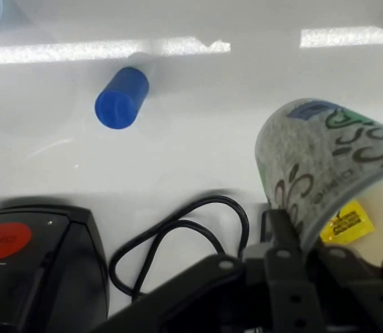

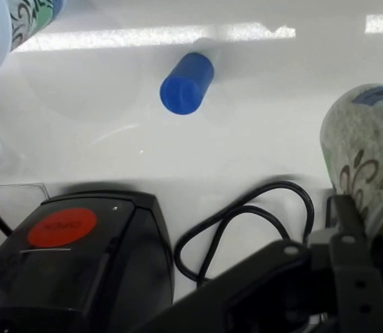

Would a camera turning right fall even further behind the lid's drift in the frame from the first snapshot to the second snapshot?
no

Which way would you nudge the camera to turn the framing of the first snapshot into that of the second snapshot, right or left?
left

